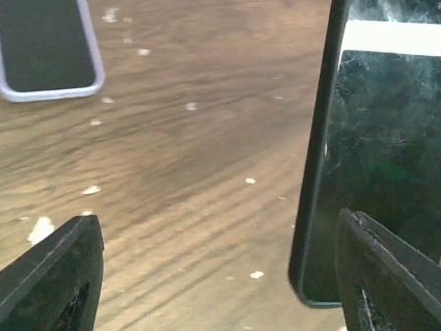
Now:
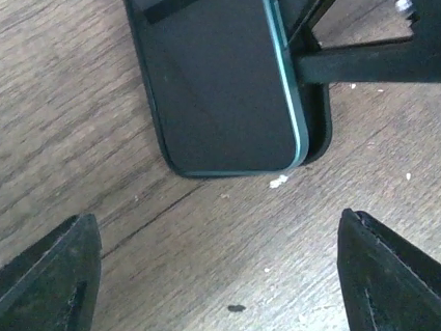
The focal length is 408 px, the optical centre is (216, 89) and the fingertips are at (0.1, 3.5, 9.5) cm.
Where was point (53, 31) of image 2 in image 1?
[141, 148]
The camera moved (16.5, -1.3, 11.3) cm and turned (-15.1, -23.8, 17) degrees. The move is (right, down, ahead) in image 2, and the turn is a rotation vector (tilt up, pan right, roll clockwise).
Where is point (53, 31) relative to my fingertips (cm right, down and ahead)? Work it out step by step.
Match in image 1: (141, 148)
Lens distortion: small
Without the rotation = (141, 148) rotated by (15.1, 23.8, -17) degrees = (316, 34)
Shift in x = 316 - 53 = 263 px
Pixels from centre = 316 - 216 = 100 px
Depth = (focal length * move right - pixels from centre * move ahead) / shift = (408 * 16.5 - 100 * 11.3) / 263 = (6732 - 1130) / 263 = 5602 / 263 = 21.3 cm
Right of the camera = (x - centre x) * depth / focal length = (53 - 216) * 21.3 / 408 = -8.5 cm
Down from the camera = (y - centre y) * depth / focal length = (31 - 89) * 21.3 / 408 = -3.0 cm
Offset = (right, down, depth) - fingertips = (-8.5, -3.0, 21.3) - (0.1, 3.5, 9.5) = (-8.6, -6.5, 11.8) cm
Would closing now pinch that exact spot? no
